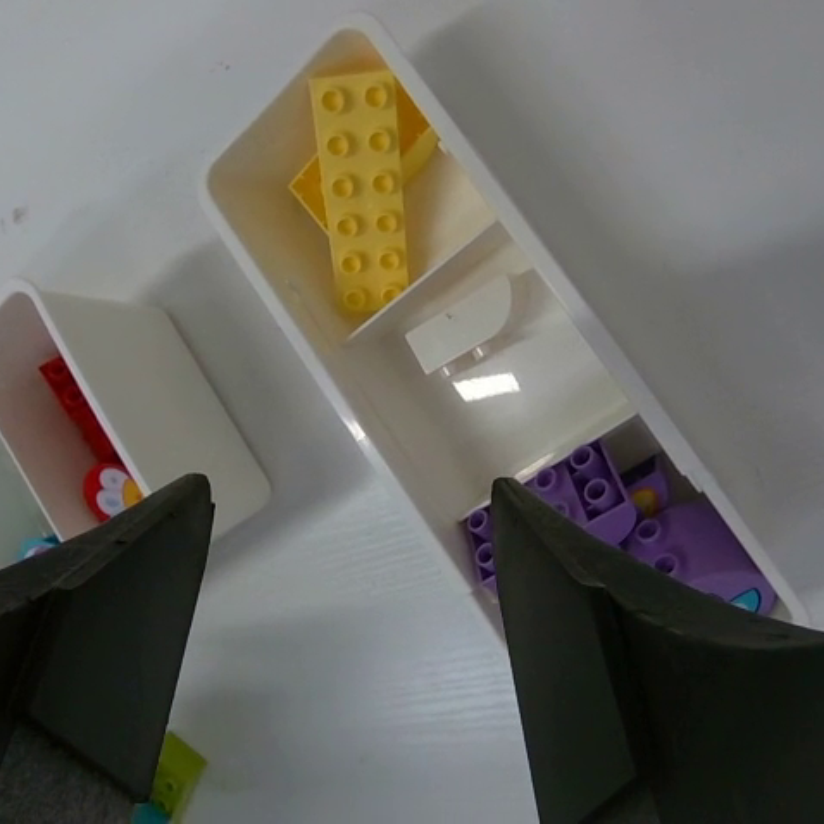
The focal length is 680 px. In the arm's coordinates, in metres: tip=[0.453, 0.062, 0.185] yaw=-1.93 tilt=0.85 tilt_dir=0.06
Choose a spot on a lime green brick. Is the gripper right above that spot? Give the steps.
Lime green brick: at (180, 767)
Going straight down, the gripper lands at: (518, 411)
Error right in the image ≈ -0.199 m
Error up in the image ≈ -0.226 m
Image right, in the arm's axes = (cos(yaw), sin(yaw)) = (cos(-1.93), sin(-1.93)) = (-0.352, -0.936)
Image up, in the arm's axes = (-sin(yaw), cos(yaw)) = (0.936, -0.352)
Move = error right × image right + error up × image up = -0.199 × (-0.352, -0.936) + (-0.226) × (0.936, -0.352) = (-0.141, 0.266) m
New position = tip + move = (0.453, 0.062) + (-0.141, 0.266) = (0.312, 0.328) m
Length of the move = √((-0.141)² + 0.266²) = 0.301 m
Lined up (within 0.02 m)? 0.301 ≥ 0.02, so no
